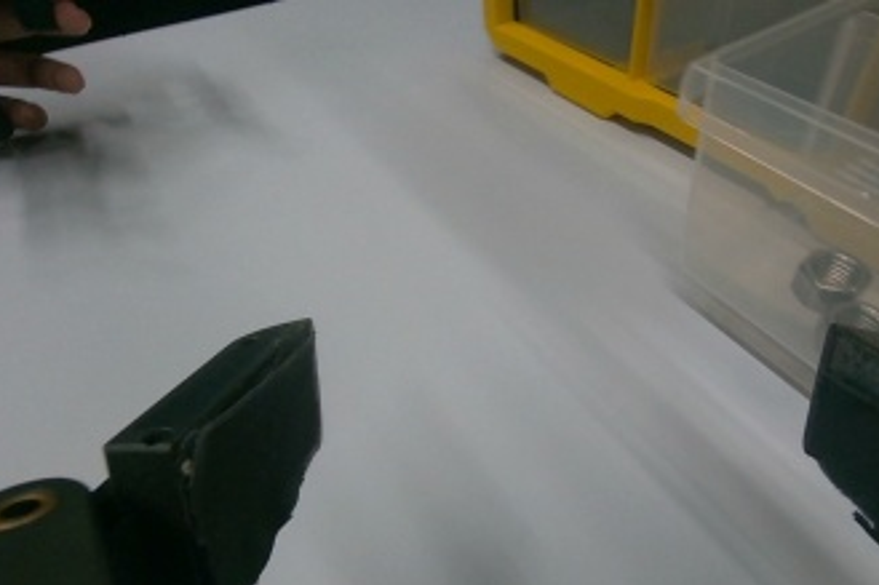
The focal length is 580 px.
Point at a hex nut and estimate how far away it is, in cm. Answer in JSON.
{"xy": [832, 273], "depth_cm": 16.2}
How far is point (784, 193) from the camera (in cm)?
16.0
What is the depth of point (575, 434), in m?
0.198
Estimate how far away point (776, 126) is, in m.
0.148
